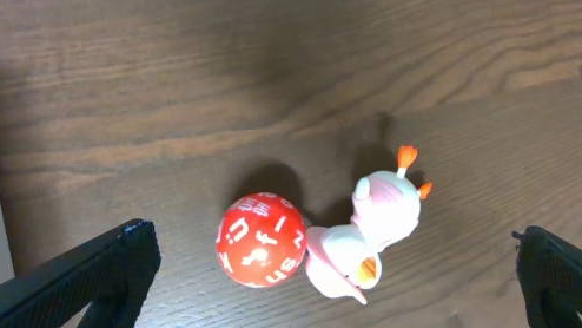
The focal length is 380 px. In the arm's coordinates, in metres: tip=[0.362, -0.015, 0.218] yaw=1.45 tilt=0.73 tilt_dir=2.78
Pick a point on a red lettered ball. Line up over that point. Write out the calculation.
Red lettered ball: pixel (263, 240)
Going straight down, the gripper lands at: (280, 234)
Error right in the picture ~ -0.012 m
Error up in the picture ~ -0.003 m
Picture right, in the arm's axes = (cos(yaw), sin(yaw)) = (cos(1.45), sin(1.45)) = (0.121, 0.993)
Picture up, in the arm's axes = (-sin(yaw), cos(yaw)) = (-0.993, 0.121)
Move = error right * picture right + error up * picture up = -0.012 * (0.121, 0.993) + (-0.003) * (-0.993, 0.121) = (0.002, -0.012) m
Goal = tip + move = (0.362, -0.015) + (0.002, -0.012) = (0.364, -0.027) m
Length of the move = sqrt(0.002**2 + (-0.012)**2) = 0.012 m
Lined up already (within 0.02 m)? 0.012 < 0.02, so yes
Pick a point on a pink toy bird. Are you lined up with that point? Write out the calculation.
Pink toy bird: pixel (370, 228)
Going straight down, the gripper lands at: (280, 234)
Error right in the picture ~ 0.067 m
Error up in the picture ~ 0.004 m
Picture right, in the arm's axes = (cos(yaw), sin(yaw)) = (cos(1.45), sin(1.45)) = (0.121, 0.993)
Picture up, in the arm's axes = (-sin(yaw), cos(yaw)) = (-0.993, 0.121)
Move = error right * picture right + error up * picture up = 0.067 * (0.121, 0.993) + 0.004 * (-0.993, 0.121) = (0.004, 0.067) m
Goal = tip + move = (0.362, -0.015) + (0.004, 0.067) = (0.366, 0.052) m
Length of the move = sqrt(0.004**2 + 0.067**2) = 0.067 m
Lined up (within 0.02 m)? 0.067 >= 0.02, so no
